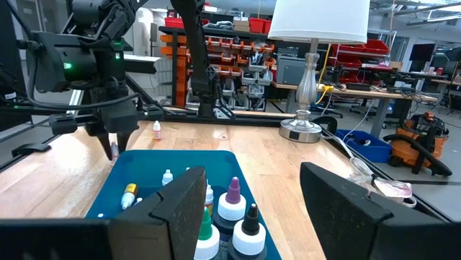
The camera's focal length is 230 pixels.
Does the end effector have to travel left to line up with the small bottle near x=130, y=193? yes
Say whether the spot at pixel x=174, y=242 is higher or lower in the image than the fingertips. In the image, the spot at pixel x=174, y=242 appears lower than the fingertips.
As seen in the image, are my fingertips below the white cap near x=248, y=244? No.
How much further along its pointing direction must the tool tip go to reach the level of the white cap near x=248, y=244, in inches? 1.9 inches forward.
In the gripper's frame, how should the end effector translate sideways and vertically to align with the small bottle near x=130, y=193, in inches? Go 6.4 inches left and 6.2 inches down.
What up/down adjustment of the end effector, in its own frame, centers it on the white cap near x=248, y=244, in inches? It's 3.8 inches down.
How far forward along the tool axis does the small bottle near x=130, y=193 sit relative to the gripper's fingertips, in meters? Around 0.202 meters forward.
